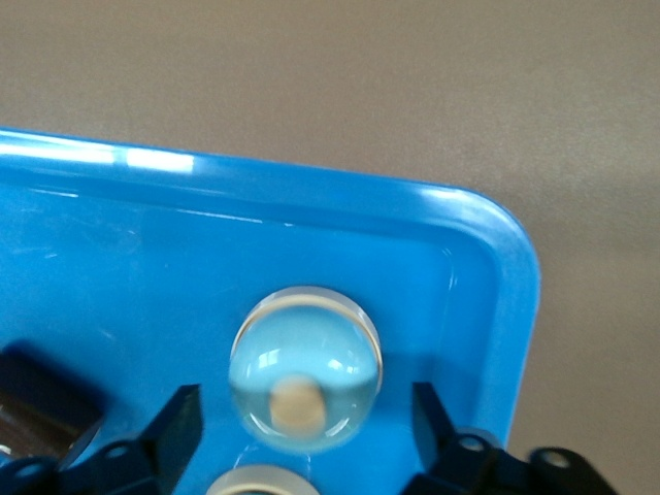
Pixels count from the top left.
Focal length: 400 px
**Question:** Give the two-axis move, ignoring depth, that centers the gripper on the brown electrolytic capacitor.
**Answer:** 11.3 cm to the left, then 1.6 cm down.

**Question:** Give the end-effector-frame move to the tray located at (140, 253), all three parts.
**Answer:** 7.5 cm to the left, then 5.6 cm up, then 2.1 cm forward.

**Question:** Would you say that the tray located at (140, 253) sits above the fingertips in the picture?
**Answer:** Yes.

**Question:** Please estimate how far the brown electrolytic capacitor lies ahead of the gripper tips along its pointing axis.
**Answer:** 0.8 cm.

